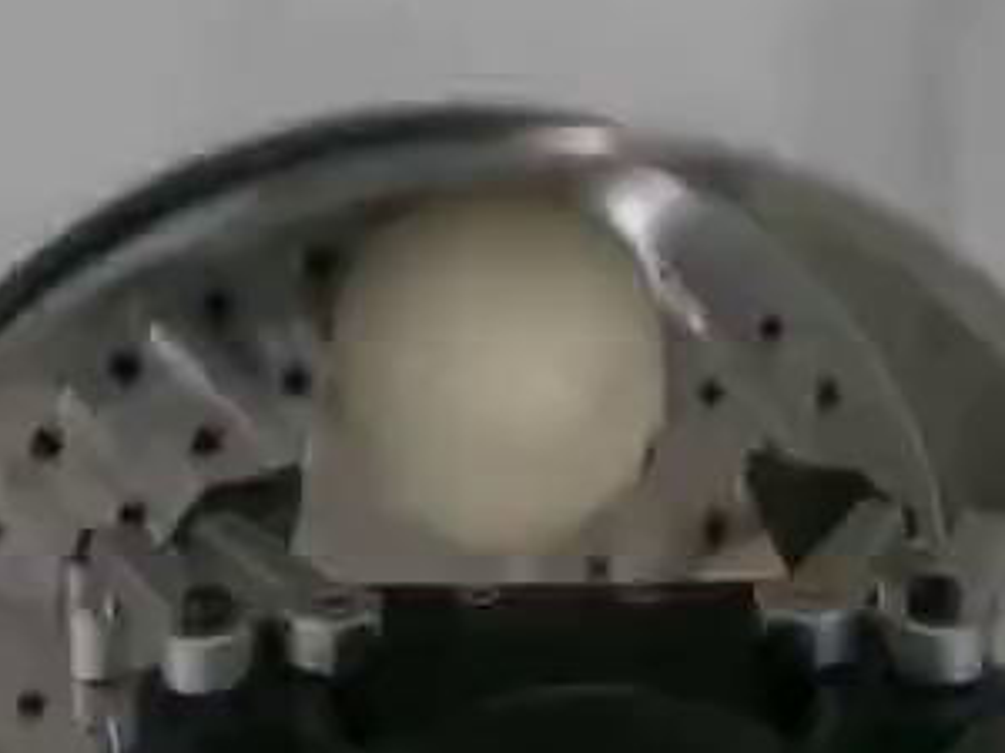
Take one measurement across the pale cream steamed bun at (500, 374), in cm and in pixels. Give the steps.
Actual size ≈ 6.7 cm
Edge pixels: (336, 374), (661, 374)
Size in pixels = 661 - 336 = 325 px
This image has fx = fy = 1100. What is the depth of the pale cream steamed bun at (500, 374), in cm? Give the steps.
Distance = focal length * actual size / size in pixels = 1100 * 6.7 / 325 = 22.7 cm
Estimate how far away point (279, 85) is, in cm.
38.5
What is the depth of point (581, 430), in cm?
21.4
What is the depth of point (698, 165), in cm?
18.7
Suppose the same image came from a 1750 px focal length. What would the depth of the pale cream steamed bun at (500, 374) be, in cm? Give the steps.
Distance = focal length * actual size / size in pixels = 1750 * 6.7 / 325 = 36.1 cm
